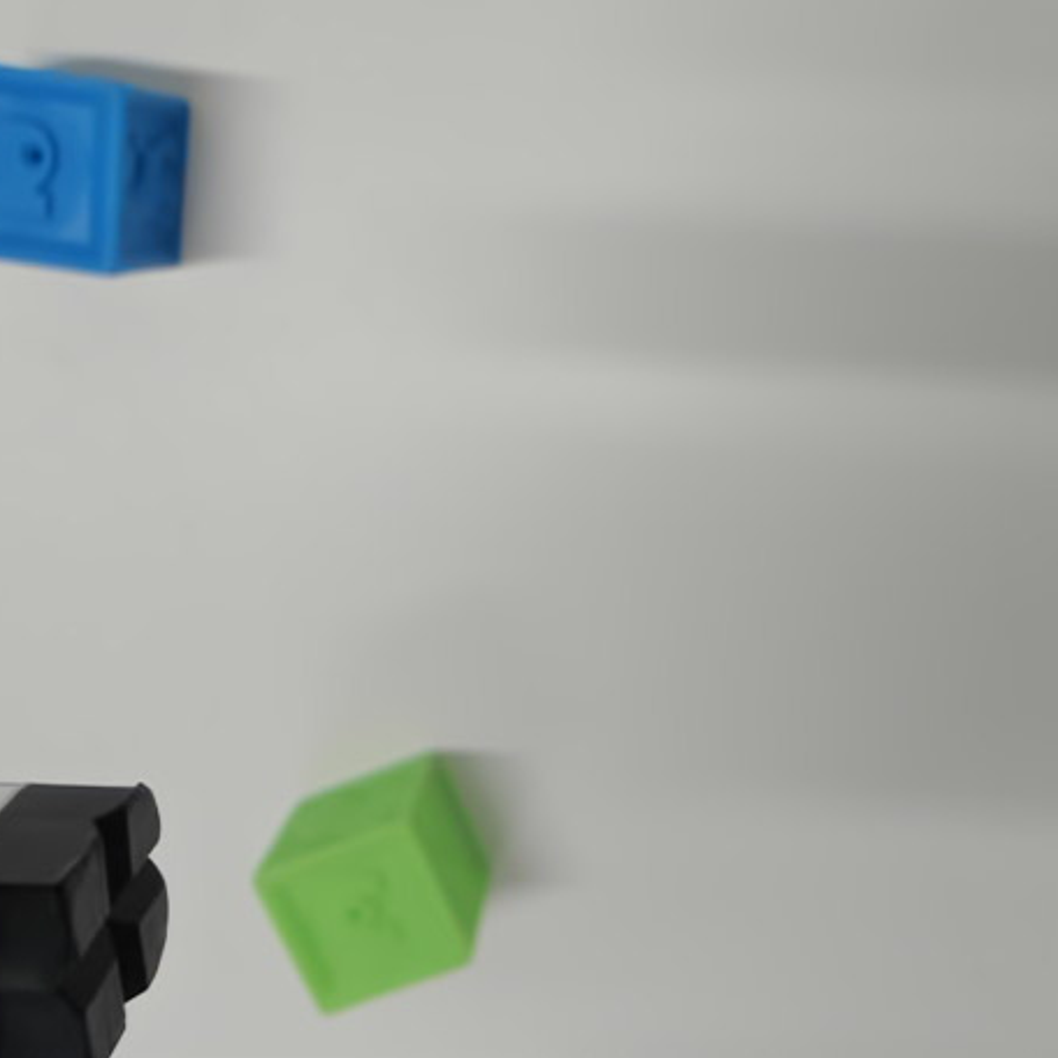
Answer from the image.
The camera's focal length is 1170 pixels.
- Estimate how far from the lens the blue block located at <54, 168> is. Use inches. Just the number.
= 13
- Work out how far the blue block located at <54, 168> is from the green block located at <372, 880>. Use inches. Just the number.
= 9
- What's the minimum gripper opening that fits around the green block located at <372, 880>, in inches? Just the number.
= 3
